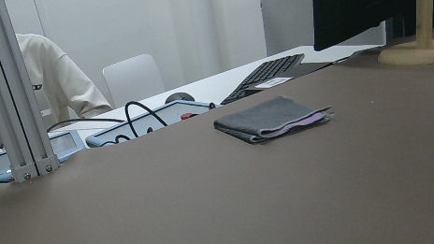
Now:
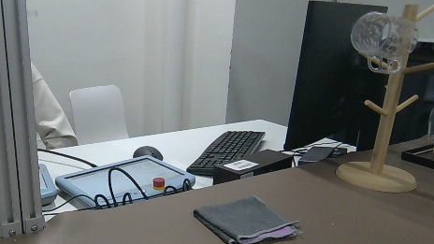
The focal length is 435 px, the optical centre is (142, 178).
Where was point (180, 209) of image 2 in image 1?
[200, 126]
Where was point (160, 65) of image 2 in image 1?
[189, 24]
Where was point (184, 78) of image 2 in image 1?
[217, 31]
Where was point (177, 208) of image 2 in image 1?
[197, 125]
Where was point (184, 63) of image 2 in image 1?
[214, 14]
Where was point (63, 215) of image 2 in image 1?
[80, 155]
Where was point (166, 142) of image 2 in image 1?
[201, 87]
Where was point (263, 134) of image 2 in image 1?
[301, 55]
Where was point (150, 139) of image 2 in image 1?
[182, 88]
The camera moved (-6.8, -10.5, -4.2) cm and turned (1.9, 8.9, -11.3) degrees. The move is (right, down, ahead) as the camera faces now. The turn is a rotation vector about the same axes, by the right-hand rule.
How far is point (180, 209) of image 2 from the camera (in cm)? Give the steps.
Match in image 1: (200, 126)
Lens distortion: small
With the camera's turn undone = (200, 126) rotated by (-1.9, -8.9, 11.3) degrees = (140, 147)
Parallax in y = 147 - 209 = -62 px
Pixels from centre = 147 - 178 = -31 px
Depth = (focal length × move down - pixels from centre × move ahead) / parallax = (435 × (-10.5) - (-31) × (-4.2)) / (-62) = (-4567.5 - 130.2) / (-62) = -4697.7 / (-62) = 75.8 cm
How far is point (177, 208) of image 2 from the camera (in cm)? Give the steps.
Match in image 1: (197, 125)
Lens distortion: small
With the camera's turn undone = (197, 125) rotated by (-1.9, -8.9, 11.3) degrees = (137, 145)
Parallax in y = 145 - 208 = -63 px
Pixels from centre = 145 - 178 = -33 px
Depth = (focal length × move down - pixels from centre × move ahead) / parallax = (435 × (-10.5) - (-33) × (-4.2)) / (-63) = (-4567.5 - 138.6) / (-63) = -4706.1 / (-63) = 74.7 cm
